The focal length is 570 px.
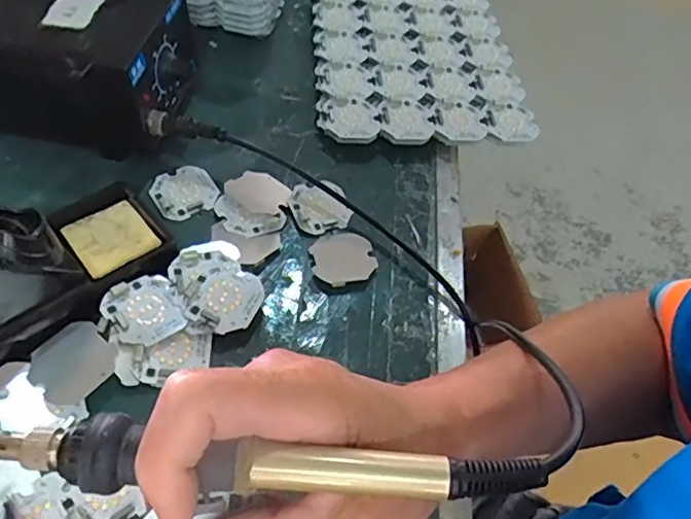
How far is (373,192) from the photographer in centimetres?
46.6

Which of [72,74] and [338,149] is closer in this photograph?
[72,74]

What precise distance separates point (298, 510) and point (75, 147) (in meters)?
0.372

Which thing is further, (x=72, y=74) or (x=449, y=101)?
(x=449, y=101)

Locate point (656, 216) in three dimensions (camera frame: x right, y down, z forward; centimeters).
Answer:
(84.4, -11.6, 155.2)

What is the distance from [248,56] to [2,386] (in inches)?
14.22

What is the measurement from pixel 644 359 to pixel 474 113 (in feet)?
0.927

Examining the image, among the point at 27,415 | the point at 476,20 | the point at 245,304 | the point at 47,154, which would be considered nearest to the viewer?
the point at 27,415

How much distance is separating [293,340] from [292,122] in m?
0.213

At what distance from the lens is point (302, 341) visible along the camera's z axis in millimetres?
380

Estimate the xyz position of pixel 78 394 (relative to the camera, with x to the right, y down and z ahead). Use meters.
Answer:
(-0.157, 0.079, 0.336)

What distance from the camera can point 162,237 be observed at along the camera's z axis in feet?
1.302

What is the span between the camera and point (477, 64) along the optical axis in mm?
544

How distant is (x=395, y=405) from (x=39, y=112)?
37.4cm

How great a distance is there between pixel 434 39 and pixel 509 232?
968 millimetres

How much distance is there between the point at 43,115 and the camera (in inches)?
17.01

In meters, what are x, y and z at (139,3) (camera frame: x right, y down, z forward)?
(-0.153, -0.190, 0.425)

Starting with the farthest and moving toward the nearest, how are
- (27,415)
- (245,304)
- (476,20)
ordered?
1. (476,20)
2. (245,304)
3. (27,415)

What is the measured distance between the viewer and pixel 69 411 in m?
0.333

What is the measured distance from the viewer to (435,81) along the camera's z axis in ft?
1.708

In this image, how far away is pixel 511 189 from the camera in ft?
4.934

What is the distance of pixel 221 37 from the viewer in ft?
1.805
